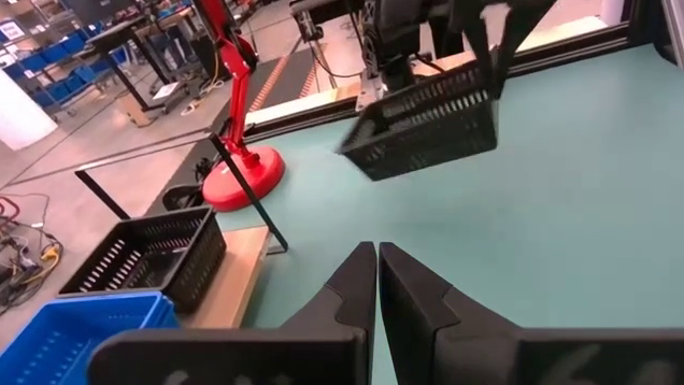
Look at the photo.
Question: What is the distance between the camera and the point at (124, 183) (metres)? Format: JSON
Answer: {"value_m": 2.928}

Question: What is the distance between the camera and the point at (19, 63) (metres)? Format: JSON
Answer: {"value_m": 3.985}

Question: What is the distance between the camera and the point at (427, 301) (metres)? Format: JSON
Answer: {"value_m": 0.067}

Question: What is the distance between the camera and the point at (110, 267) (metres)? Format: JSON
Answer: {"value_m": 0.408}

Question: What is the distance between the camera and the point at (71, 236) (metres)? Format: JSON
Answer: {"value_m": 2.546}

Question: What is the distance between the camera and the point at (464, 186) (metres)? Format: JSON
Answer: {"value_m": 0.422}

